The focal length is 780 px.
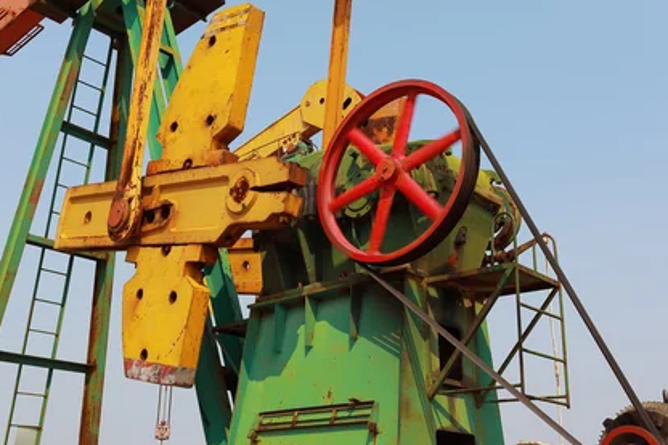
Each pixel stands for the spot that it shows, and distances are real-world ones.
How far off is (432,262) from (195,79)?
382cm

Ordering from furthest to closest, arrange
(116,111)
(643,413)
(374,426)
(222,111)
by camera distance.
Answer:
1. (116,111)
2. (222,111)
3. (374,426)
4. (643,413)

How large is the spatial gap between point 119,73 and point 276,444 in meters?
8.30

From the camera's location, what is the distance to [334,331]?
8698 mm

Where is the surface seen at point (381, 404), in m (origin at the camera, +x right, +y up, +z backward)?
(0.48, -1.85, -7.92)

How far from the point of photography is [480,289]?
9.08 m

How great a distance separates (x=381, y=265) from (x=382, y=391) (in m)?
1.29

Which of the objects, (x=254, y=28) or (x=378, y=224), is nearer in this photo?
(x=378, y=224)

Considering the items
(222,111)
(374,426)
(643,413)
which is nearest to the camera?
(643,413)

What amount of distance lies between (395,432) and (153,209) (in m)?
4.13

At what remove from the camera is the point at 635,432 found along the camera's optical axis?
5.67 metres

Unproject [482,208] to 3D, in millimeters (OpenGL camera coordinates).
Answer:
(1777, 171, -9355)

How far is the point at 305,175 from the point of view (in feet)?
28.5

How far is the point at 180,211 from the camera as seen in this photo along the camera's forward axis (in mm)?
9363

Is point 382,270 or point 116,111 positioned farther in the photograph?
point 116,111

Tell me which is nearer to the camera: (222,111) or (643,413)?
(643,413)

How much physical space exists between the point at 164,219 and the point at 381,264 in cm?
309

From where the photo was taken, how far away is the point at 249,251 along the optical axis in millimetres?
12102

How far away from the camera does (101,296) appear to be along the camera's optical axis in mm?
13058

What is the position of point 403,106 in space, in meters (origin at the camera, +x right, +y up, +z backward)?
(0.70, 1.15, -7.81)

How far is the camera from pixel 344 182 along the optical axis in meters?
8.95

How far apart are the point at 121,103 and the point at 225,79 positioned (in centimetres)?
517

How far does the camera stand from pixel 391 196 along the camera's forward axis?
7927 mm
